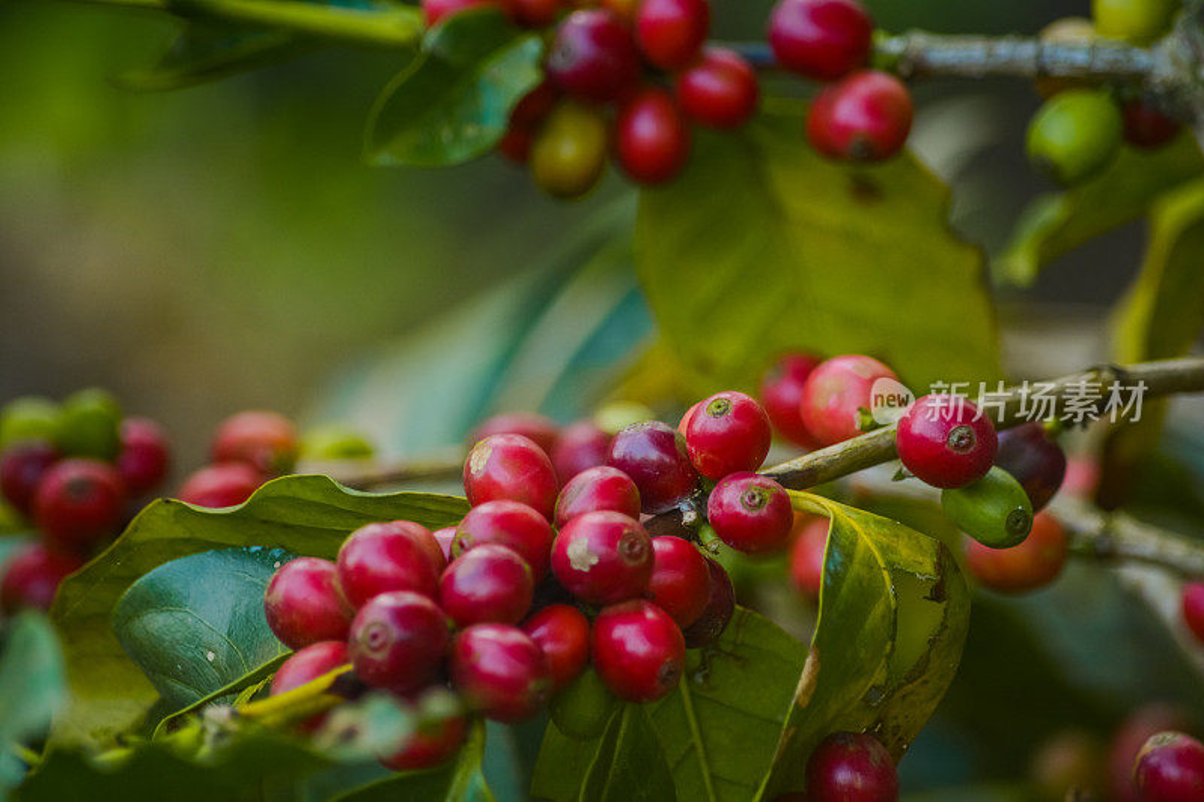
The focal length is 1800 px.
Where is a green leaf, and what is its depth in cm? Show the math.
Pixel: (184, 536)
Edge pixels: (66, 659), (449, 497)
Size in the image = √((449 − 66)² + (659 − 497)²) = 416 px
Actual size ≈ 6.7 cm
Depth = focal length × actual size / size in the image = 1800 × 6.7 / 416 = 29.0 cm
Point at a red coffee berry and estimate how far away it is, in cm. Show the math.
Pixel: (638, 650)
Edge pixels: (617, 605), (659, 697)
Size in the image = √((659 − 617)² + (697 − 605)²) = 101 px
Actual size ≈ 1.4 cm
Depth = focal length × actual size / size in the image = 1800 × 1.4 / 101 = 25.0 cm
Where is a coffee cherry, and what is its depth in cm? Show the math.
Pixel: (398, 641)
Edge pixels: (372, 686), (423, 596)
Size in the image = √((423 − 372)² + (686 − 596)²) = 103 px
Actual size ≈ 1.4 cm
Depth = focal length × actual size / size in the image = 1800 × 1.4 / 103 = 24.5 cm
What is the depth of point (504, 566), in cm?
24.7
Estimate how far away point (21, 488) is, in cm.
37.3
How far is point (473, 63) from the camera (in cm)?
36.1
